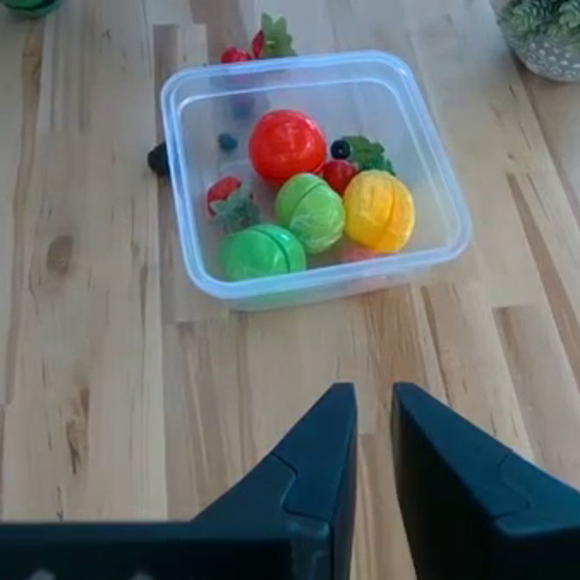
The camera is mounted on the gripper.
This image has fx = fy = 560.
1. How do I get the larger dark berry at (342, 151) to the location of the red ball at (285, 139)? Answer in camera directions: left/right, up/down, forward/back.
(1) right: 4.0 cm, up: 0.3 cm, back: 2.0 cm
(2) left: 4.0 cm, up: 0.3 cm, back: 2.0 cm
2
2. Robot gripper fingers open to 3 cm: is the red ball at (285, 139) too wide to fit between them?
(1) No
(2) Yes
2
